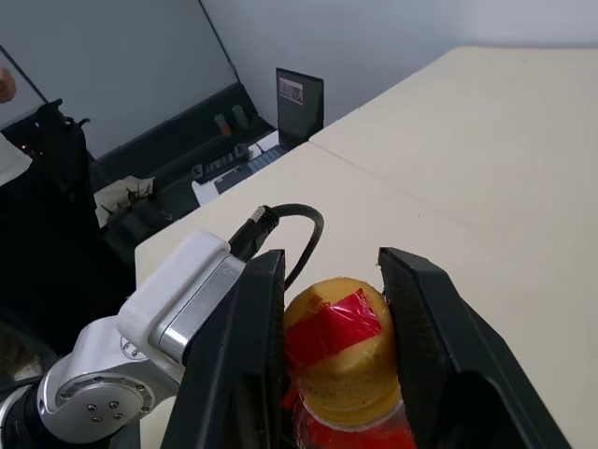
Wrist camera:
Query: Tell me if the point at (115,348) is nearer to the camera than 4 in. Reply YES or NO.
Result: NO
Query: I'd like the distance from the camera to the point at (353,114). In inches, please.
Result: 28.2
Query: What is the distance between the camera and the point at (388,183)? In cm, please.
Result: 49.6
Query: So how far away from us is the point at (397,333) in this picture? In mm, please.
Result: 83
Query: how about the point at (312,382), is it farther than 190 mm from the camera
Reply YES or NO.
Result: NO
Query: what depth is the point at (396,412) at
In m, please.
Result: 0.091
